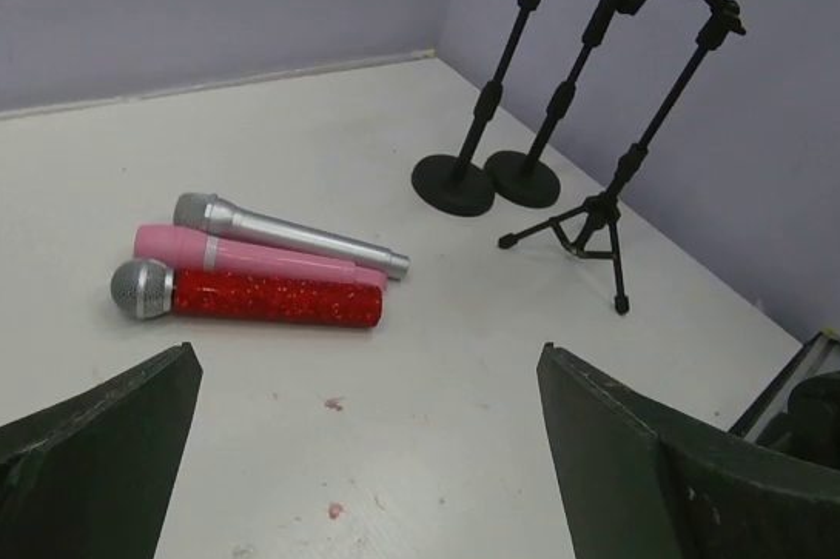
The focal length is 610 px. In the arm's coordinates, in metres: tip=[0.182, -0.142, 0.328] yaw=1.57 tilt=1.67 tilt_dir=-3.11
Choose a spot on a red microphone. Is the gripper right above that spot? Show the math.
Red microphone: pixel (273, 297)
Where the gripper would land: below the picture
Error right in the picture ~ -0.029 m
Error up in the picture ~ 0.279 m
Picture right, in the arm's axes = (cos(yaw), sin(yaw)) = (cos(1.57), sin(1.57)) = (0.001, 1.000)
Picture up, in the arm's axes = (-sin(yaw), cos(yaw)) = (-1.000, 0.001)
Move = error right * picture right + error up * picture up = -0.029 * (0.001, 1.000) + 0.279 * (-1.000, 0.001) = (-0.279, -0.029) m
Goal = tip + move = (0.182, -0.142) + (-0.279, -0.029) = (-0.097, -0.171) m
Distance to move = sqrt((-0.279)**2 + (-0.029)**2) = 0.281 m
Lined up (within 0.02 m)? 0.281 >= 0.02, so no
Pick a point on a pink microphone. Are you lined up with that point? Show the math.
Pink microphone: pixel (242, 250)
Where the gripper would land: below the picture
Error right in the picture ~ -0.065 m
Error up in the picture ~ 0.329 m
Picture right, in the arm's axes = (cos(yaw), sin(yaw)) = (cos(1.57), sin(1.57)) = (0.001, 1.000)
Picture up, in the arm's axes = (-sin(yaw), cos(yaw)) = (-1.000, 0.001)
Move = error right * picture right + error up * picture up = -0.065 * (0.001, 1.000) + 0.329 * (-1.000, 0.001) = (-0.329, -0.065) m
Goal = tip + move = (0.182, -0.142) + (-0.329, -0.065) = (-0.147, -0.207) m
Distance to move = sqrt((-0.329)**2 + (-0.065)**2) = 0.335 m
Lined up (within 0.02 m)? 0.335 >= 0.02, so no
